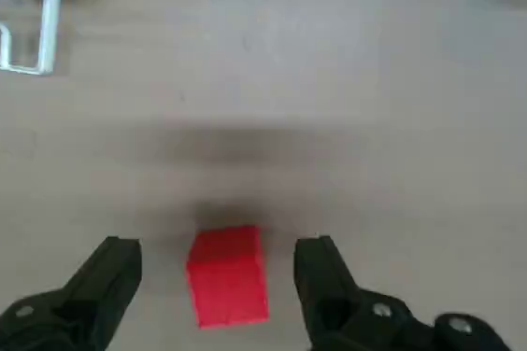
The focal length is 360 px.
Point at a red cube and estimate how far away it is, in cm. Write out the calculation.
Pixel: (226, 264)
Opposite edges: (221, 229), (231, 324)
Span in pixels = sqrt((231 - 221)^2 + (324 - 229)^2) = 96 px
True span ≈ 6.5 cm
Depth = focal length * true span / span in pixels = 360 * 6.5 / 96 = 24.4 cm
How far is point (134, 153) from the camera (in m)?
0.272
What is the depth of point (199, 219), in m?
0.279
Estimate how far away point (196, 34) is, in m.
0.259
